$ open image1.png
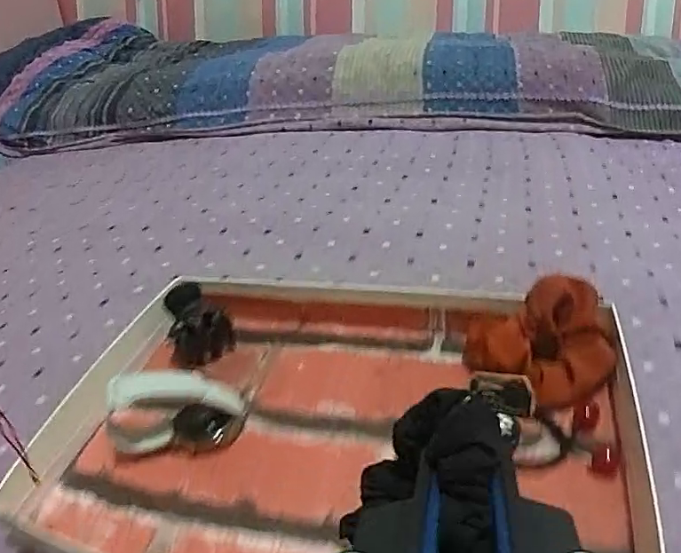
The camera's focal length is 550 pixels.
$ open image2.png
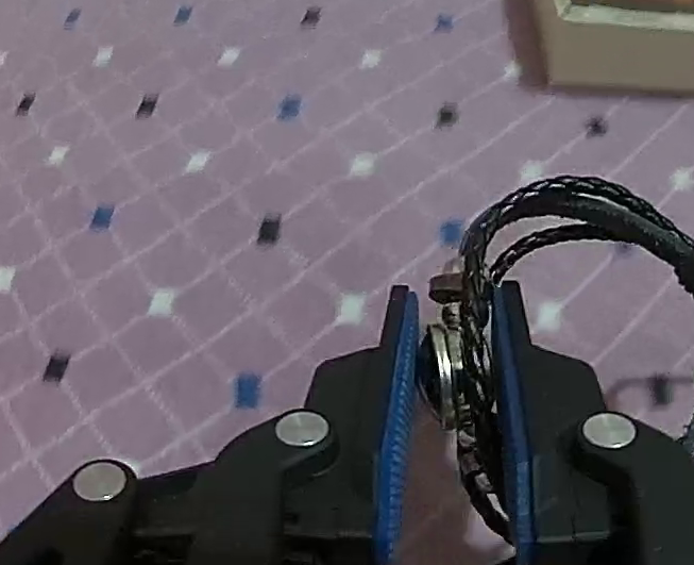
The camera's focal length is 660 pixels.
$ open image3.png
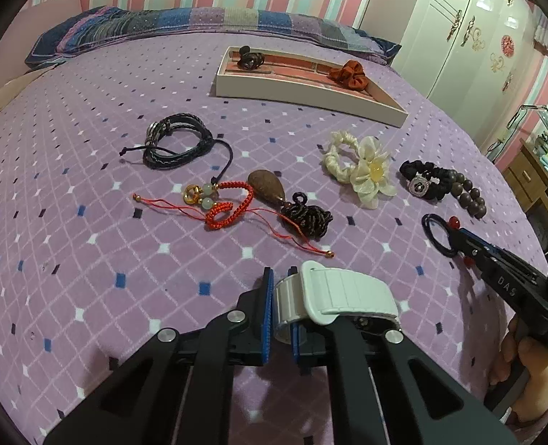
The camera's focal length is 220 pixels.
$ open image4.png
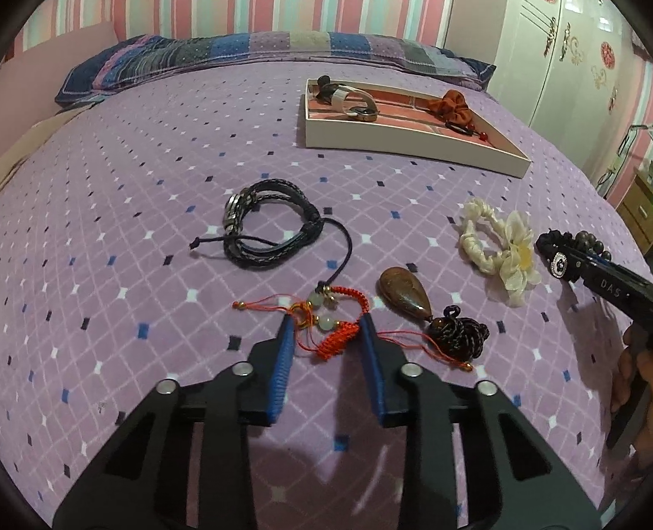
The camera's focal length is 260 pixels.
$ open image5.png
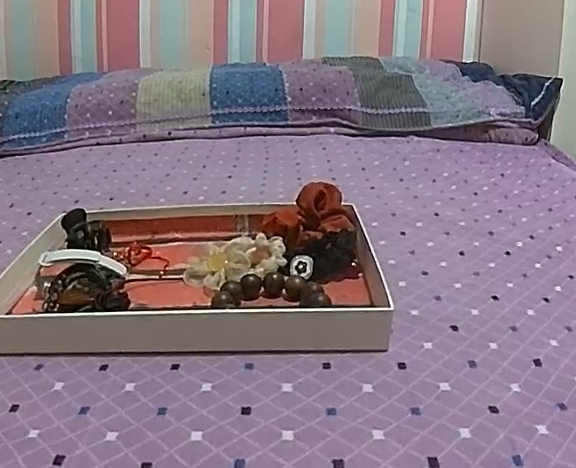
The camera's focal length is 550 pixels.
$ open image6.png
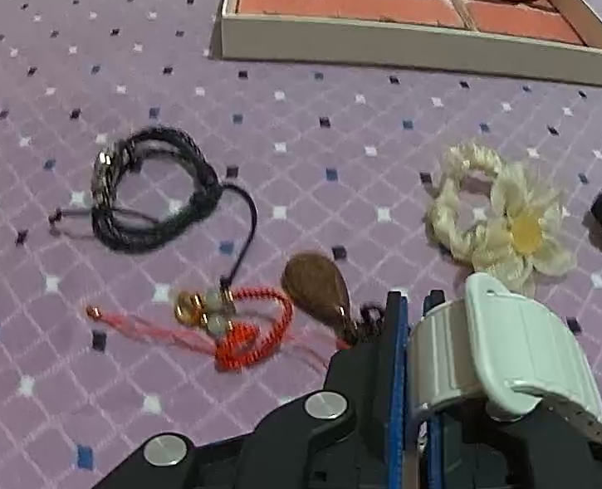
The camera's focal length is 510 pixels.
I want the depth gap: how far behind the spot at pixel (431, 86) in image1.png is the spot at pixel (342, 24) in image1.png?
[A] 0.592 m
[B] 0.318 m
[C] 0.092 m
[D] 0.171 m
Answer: [A]
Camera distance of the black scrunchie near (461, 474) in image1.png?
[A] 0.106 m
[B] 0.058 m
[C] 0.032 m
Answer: [A]
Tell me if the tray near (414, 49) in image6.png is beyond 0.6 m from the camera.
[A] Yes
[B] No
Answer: [B]
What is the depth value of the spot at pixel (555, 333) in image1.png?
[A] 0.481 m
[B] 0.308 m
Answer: [B]
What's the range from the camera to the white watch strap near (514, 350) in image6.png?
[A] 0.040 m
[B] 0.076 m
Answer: [B]
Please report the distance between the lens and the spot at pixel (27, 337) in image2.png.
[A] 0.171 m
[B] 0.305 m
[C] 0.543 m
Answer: [A]
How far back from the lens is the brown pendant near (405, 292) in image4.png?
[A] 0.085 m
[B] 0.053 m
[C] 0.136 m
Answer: [C]
